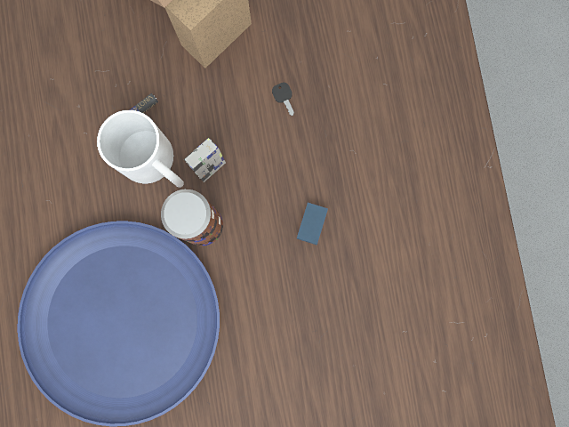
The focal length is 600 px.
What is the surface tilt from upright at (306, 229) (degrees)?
90°

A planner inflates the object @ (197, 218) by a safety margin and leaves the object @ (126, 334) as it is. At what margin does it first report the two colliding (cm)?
0.5 centimetres

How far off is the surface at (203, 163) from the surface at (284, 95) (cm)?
16.1 centimetres

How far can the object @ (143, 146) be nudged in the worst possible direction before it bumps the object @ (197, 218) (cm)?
2.1 centimetres

